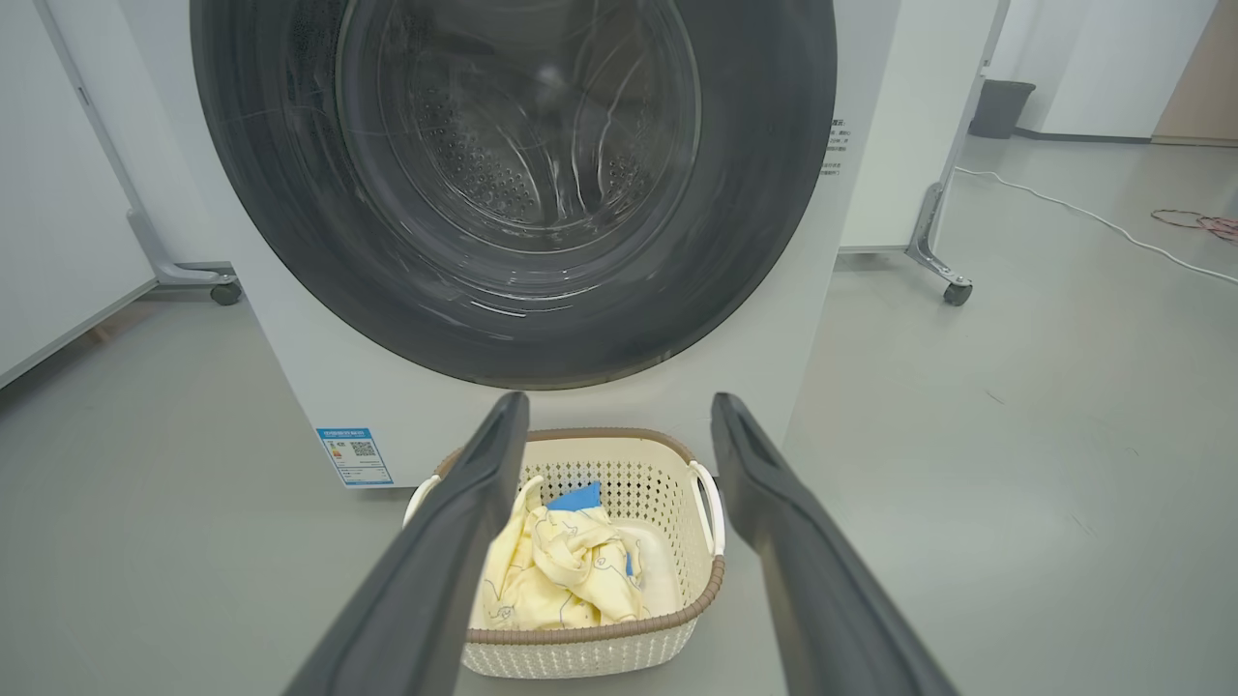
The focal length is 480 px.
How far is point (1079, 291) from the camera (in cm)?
111.7
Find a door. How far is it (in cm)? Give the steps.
Position in the image: (764, 194)
Endpoints: (238, 195), (810, 195)
Size in pixels = 810 - 238 = 572 px
Physical size: about 45.9 cm
Distance = focal length * physical size / size in pixels = 480 * 45.9 / 572 = 38.5 cm
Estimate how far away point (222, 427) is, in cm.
76.7
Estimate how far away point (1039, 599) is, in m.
0.513
